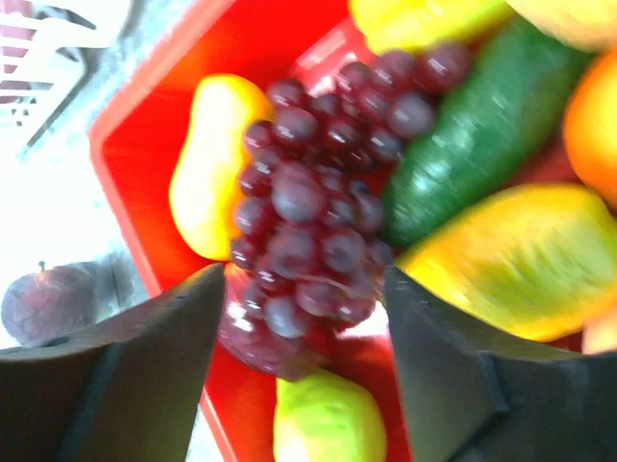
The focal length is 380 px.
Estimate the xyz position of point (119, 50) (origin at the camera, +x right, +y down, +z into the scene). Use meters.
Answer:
(-0.171, -0.156, 0.327)

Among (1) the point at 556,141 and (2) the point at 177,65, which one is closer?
(1) the point at 556,141

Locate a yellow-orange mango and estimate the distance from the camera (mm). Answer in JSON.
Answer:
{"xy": [512, 261], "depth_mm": 140}

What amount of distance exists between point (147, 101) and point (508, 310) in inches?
8.37

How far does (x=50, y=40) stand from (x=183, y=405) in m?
0.298

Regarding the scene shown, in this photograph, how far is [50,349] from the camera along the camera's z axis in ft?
0.220

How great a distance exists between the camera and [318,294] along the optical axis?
6.25 inches

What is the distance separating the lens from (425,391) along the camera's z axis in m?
0.093

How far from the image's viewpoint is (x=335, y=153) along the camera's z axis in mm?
199

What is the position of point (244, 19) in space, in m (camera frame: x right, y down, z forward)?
(-0.035, -0.104, 0.186)

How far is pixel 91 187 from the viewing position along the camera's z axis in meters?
0.387

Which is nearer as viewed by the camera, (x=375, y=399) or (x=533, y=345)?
(x=533, y=345)

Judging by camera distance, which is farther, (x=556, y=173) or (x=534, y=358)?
(x=556, y=173)

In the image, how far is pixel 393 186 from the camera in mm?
190

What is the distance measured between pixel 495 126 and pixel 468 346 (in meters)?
0.116

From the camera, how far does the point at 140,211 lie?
24.2 centimetres

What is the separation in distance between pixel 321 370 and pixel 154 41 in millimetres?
284

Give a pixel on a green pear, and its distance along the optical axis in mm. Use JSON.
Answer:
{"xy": [327, 423], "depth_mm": 210}

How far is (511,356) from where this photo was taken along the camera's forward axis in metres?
0.063

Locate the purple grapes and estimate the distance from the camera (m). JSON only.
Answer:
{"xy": [313, 218], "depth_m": 0.160}

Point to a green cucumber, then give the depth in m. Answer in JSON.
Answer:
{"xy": [472, 143], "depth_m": 0.162}

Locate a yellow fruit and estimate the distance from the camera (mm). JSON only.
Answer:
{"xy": [208, 184], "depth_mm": 220}
